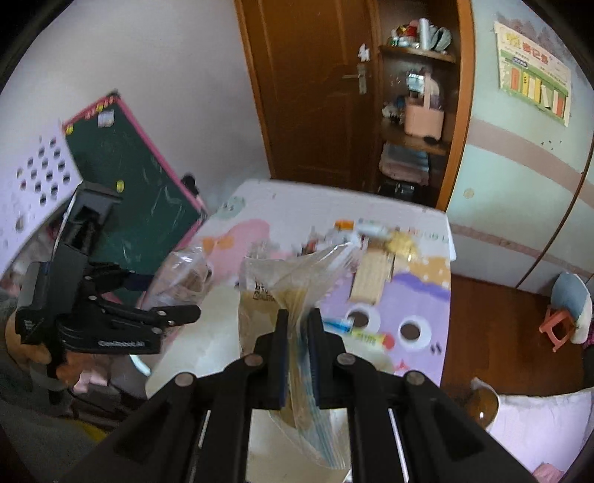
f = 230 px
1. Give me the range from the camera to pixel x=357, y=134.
Roughly 129.5 cm
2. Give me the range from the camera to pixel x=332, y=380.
Roughly 7.1 cm
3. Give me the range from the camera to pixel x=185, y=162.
Roughly 105.3 cm
